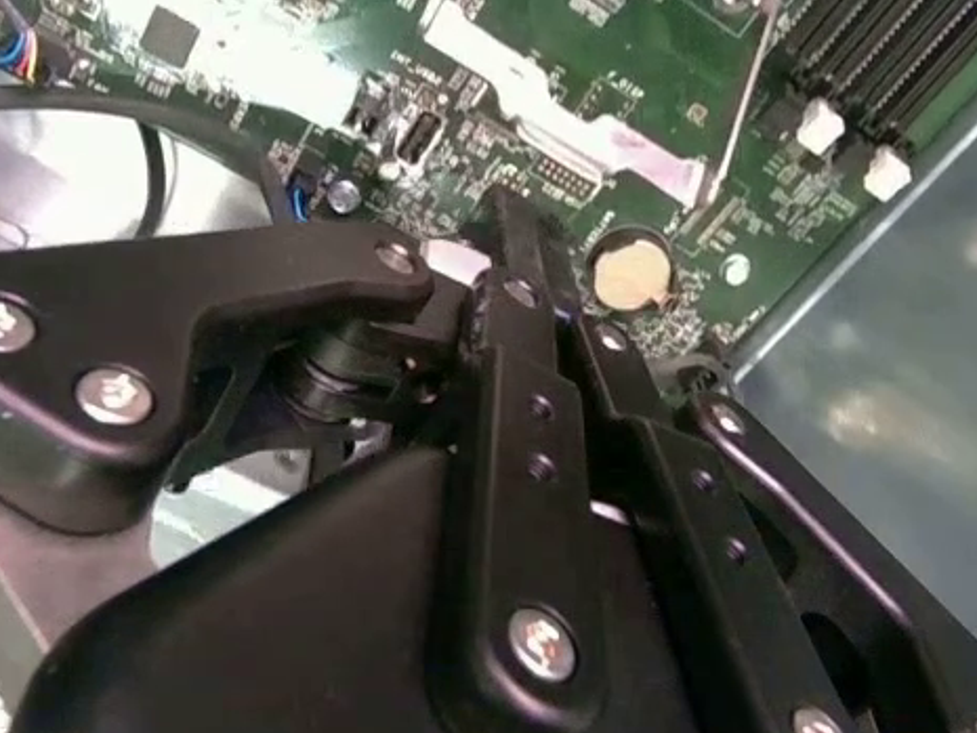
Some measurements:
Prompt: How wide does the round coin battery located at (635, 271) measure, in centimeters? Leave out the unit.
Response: 2.1

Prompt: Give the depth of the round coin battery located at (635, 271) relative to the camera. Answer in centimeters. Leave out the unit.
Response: 21.1

